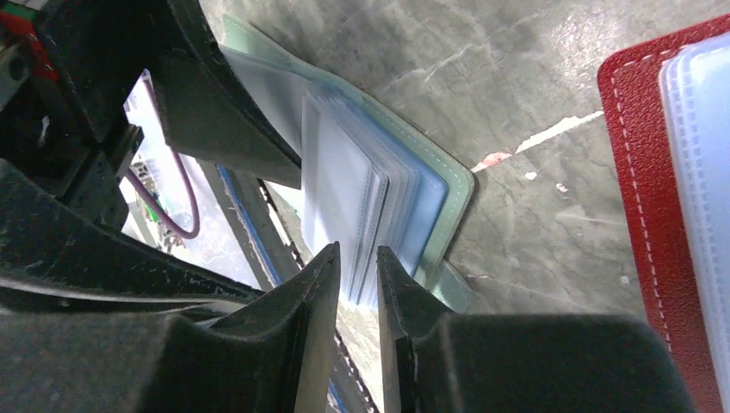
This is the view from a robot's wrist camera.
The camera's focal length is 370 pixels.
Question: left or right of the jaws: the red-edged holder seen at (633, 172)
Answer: Right

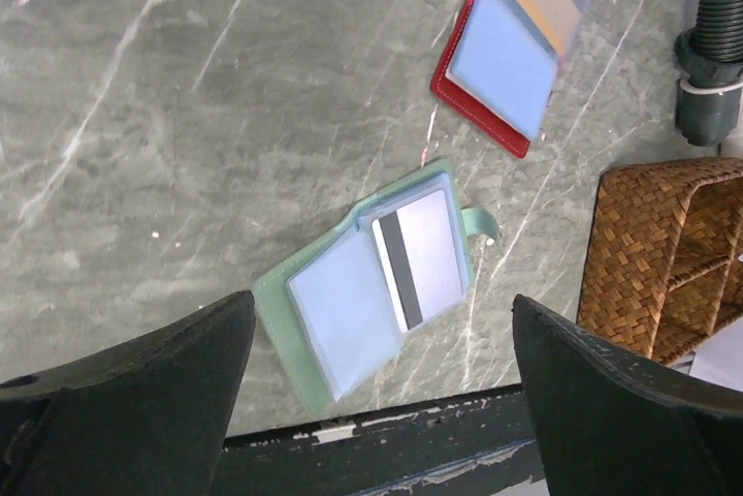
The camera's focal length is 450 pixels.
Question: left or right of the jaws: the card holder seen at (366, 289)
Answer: Left

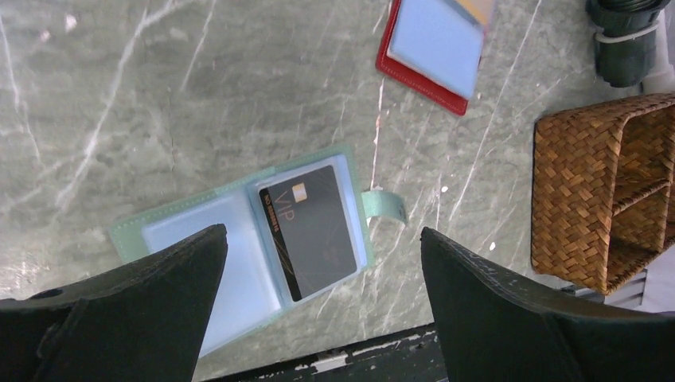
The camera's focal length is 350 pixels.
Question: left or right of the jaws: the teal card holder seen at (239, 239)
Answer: Left

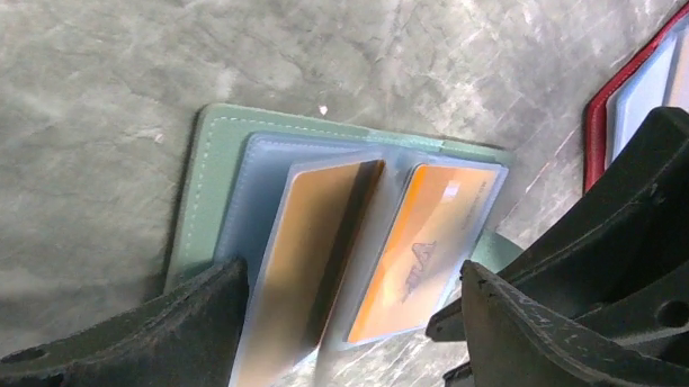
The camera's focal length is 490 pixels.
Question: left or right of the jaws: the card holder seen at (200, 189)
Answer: Left

